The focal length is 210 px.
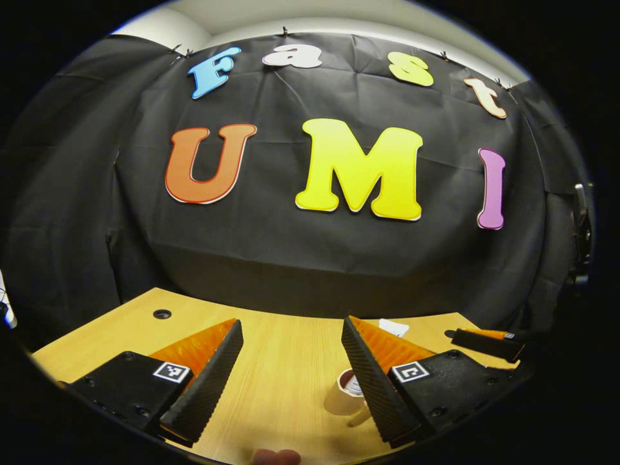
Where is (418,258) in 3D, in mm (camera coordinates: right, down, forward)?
(307, 79, 521)

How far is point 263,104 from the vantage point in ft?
1.69

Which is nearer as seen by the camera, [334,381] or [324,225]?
[334,381]

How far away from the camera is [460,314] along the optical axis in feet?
1.75

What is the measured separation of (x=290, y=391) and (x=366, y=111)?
789 mm

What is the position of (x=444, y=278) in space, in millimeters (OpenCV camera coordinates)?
(417, 155, 529)

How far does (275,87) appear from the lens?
509mm

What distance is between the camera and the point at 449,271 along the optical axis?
52.5cm

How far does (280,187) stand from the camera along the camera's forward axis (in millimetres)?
522

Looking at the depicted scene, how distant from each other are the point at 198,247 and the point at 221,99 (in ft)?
1.83

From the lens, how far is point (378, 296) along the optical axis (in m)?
0.54

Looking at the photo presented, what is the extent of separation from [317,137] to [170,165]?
0.45m

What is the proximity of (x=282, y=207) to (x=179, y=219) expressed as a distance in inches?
11.96

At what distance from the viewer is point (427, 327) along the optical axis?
47.8 cm

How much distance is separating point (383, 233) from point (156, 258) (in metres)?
0.68

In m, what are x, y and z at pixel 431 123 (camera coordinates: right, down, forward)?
(0.408, -0.408, 0.502)

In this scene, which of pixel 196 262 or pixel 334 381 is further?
pixel 196 262

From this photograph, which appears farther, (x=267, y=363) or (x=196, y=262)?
(x=196, y=262)

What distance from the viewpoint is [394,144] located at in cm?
50.9

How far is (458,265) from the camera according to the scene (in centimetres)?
52.1

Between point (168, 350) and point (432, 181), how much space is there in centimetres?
66.4
